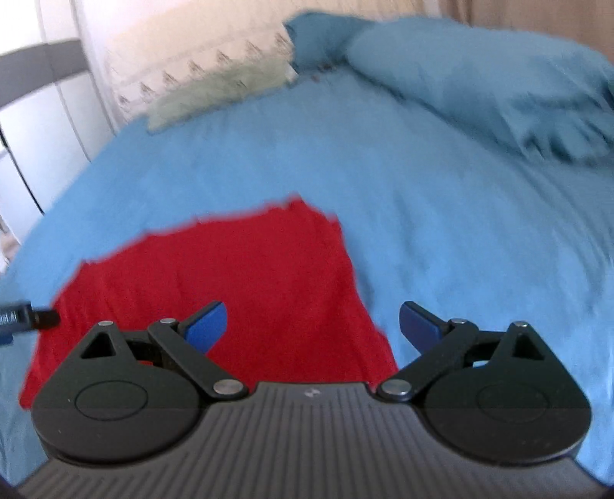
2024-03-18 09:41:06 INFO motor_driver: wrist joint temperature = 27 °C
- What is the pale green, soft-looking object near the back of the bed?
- It looks like a pillow or cushion.
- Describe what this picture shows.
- A dark two-fingered gripper is held over a bed with blue bedding, where a red piece of clothing or cloth lies spread out, with pillows and a bunched-up cover further back.
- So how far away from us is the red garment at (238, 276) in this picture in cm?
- Roughly 30.4 centimetres.
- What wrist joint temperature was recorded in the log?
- 27 °C
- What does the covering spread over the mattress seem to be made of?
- It seems to be made of soft woven fabric.
